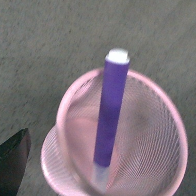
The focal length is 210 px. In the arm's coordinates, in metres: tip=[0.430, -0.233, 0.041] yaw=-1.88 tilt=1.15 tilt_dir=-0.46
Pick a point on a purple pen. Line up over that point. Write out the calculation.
Purple pen: pixel (112, 112)
Going straight down, the gripper lands at: (63, 179)
Offset right in the picture: about 0.011 m
Offset up in the picture: about 0.028 m
Picture right, in the arm's axes = (cos(yaw), sin(yaw)) = (cos(-1.88), sin(-1.88)) = (-0.304, -0.953)
Picture up, in the arm's axes = (-sin(yaw), cos(yaw)) = (0.953, -0.304)
Move = offset right * picture right + offset up * picture up = 0.011 * (-0.304, -0.953) + 0.028 * (0.953, -0.304) = (0.023, -0.019) m
Target = tip + move = (0.430, -0.233) + (0.023, -0.019) = (0.453, -0.252) m
Length of the move = sqrt(0.023^2 + (-0.019)^2) = 0.030 m
Lined up before moving (within 0.02 m)? 0.030 >= 0.02, so no
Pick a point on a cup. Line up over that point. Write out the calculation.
Cup: pixel (155, 121)
Going straight down, the gripper lands at: (63, 179)
Offset right in the picture: about 0.051 m
Offset up in the picture: about 0.031 m
Picture right, in the arm's axes = (cos(yaw), sin(yaw)) = (cos(-1.88), sin(-1.88)) = (-0.304, -0.953)
Picture up, in the arm's axes = (-sin(yaw), cos(yaw)) = (0.953, -0.304)
Move = offset right * picture right + offset up * picture up = 0.051 * (-0.304, -0.953) + 0.031 * (0.953, -0.304) = (0.014, -0.058) m
Target = tip + move = (0.430, -0.233) + (0.014, -0.058) = (0.444, -0.291) m
Length of the move = sqrt(0.014^2 + (-0.058)^2) = 0.060 m
Lined up before moving (within 0.02 m)? 0.060 >= 0.02, so no
